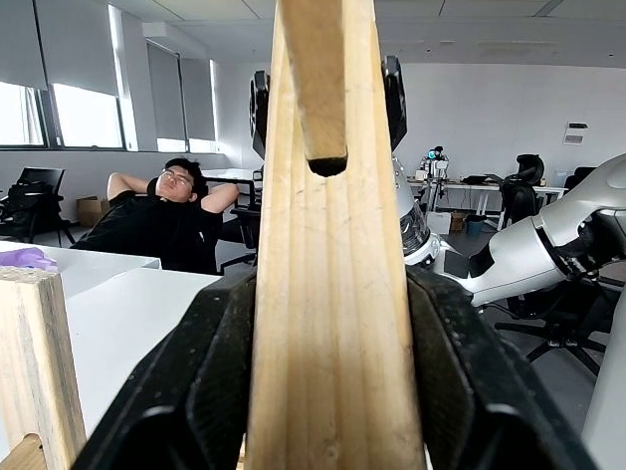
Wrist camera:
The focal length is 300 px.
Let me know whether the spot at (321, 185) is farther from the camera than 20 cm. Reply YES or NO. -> NO
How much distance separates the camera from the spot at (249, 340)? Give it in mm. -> roughly 71 mm
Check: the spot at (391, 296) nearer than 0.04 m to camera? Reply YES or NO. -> NO
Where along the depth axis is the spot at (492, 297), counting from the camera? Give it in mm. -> roughly 315 mm
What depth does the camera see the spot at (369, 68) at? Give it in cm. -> roughly 9.7 cm
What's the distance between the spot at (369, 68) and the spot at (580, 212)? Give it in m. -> roughly 0.282 m
